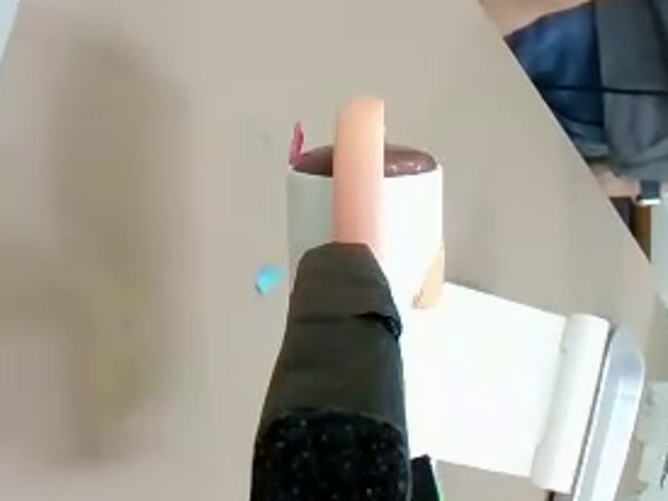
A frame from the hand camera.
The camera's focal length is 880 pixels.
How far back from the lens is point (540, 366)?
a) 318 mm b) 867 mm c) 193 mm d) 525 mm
d

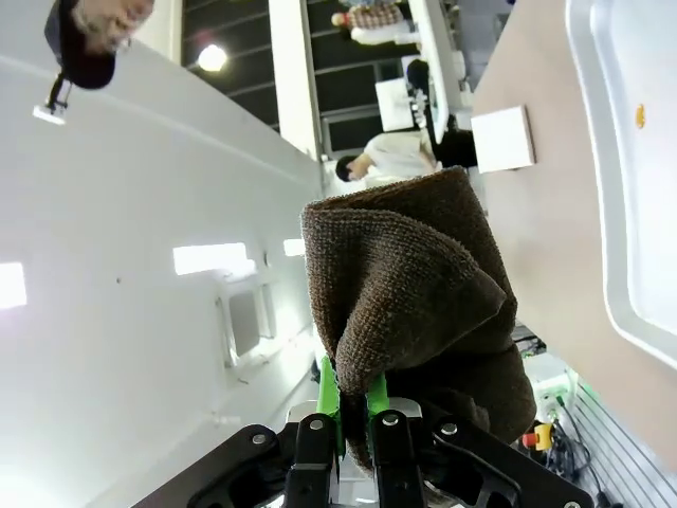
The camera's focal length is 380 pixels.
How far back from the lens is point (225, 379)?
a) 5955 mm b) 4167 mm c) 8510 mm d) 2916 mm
d

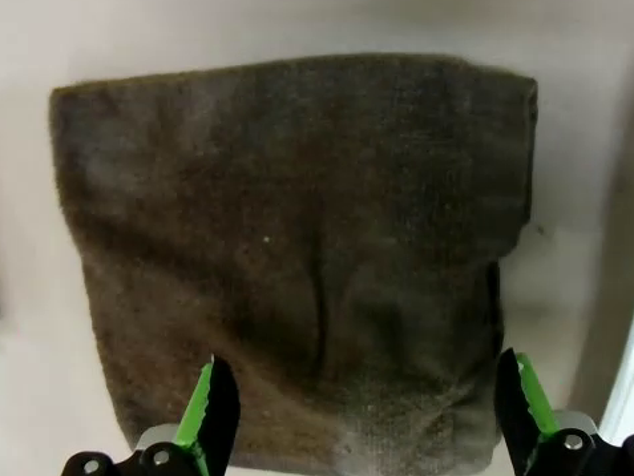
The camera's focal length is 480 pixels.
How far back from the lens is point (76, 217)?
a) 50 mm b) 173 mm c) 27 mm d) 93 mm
b

